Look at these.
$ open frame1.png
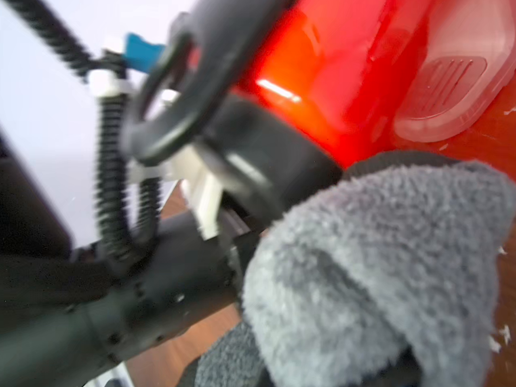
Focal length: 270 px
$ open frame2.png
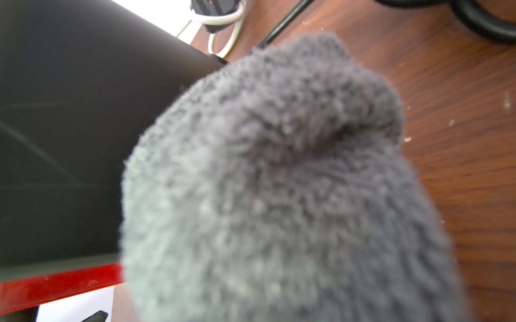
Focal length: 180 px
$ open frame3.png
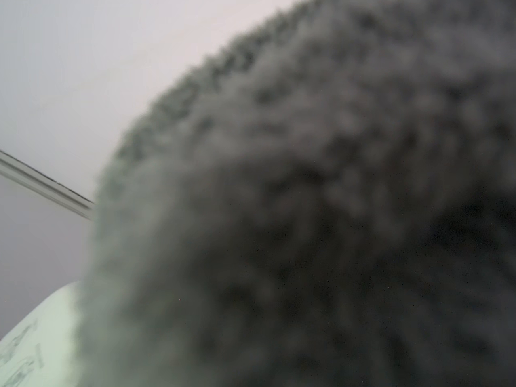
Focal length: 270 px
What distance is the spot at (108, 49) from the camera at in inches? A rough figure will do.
17 inches
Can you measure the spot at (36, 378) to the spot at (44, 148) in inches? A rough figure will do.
22 inches
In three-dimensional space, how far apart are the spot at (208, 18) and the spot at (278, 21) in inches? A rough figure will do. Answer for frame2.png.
4 inches
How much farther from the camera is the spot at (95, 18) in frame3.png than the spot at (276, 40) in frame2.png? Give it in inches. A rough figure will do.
9 inches
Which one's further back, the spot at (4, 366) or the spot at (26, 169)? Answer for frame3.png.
The spot at (26, 169)
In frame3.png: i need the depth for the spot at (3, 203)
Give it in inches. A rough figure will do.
26 inches
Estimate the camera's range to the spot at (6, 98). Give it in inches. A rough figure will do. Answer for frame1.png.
16 inches
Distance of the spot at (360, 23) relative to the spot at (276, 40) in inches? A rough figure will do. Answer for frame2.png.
3 inches
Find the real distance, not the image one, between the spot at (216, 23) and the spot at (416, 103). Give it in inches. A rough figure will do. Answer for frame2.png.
8 inches
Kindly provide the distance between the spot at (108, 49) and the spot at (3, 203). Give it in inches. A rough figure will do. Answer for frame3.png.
17 inches
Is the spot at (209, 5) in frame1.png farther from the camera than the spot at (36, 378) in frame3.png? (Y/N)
N
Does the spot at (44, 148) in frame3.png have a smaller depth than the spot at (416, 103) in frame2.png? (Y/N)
N
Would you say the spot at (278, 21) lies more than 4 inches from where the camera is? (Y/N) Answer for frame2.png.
Y
